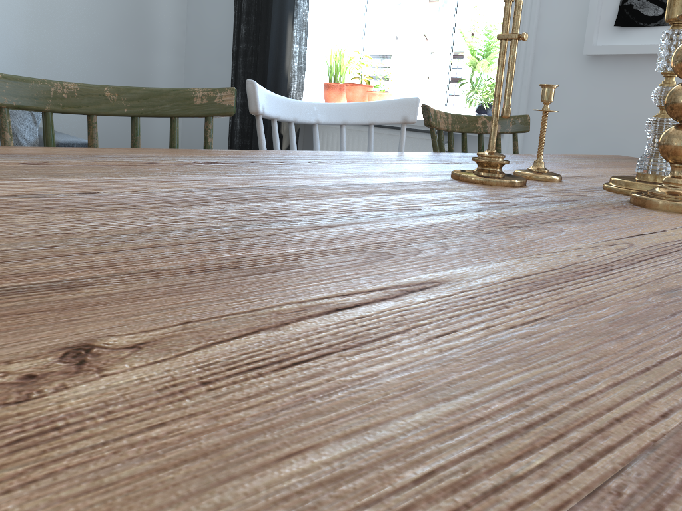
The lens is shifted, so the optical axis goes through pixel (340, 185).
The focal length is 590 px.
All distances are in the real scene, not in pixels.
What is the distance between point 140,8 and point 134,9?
49 mm

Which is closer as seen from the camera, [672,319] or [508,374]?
[508,374]

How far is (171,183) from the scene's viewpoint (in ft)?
2.03

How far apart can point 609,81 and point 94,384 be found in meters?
2.33

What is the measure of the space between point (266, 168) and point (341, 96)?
2.93 m

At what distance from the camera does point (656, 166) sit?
2.89 ft

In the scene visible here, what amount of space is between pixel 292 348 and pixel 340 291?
8 centimetres

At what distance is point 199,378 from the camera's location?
201 millimetres

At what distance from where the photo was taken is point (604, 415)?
0.20m

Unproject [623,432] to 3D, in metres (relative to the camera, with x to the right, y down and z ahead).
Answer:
(0.09, 0.08, 0.19)

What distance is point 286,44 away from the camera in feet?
11.6

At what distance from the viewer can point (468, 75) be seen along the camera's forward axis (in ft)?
10.8

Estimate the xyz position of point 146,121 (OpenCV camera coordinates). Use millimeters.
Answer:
(-1568, -517, 4720)

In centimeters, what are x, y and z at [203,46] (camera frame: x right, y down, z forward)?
(-108, -109, 460)

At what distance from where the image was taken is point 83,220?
0.43m

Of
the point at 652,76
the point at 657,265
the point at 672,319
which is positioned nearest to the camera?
the point at 672,319

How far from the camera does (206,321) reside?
253 millimetres

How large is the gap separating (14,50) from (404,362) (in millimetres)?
4554

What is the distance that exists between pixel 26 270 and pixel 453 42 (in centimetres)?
327

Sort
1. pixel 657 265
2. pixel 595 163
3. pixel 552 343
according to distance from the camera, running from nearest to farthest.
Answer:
pixel 552 343 → pixel 657 265 → pixel 595 163

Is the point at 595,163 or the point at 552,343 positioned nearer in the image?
the point at 552,343

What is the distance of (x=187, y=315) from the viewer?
0.85ft

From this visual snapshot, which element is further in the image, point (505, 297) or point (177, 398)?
point (505, 297)
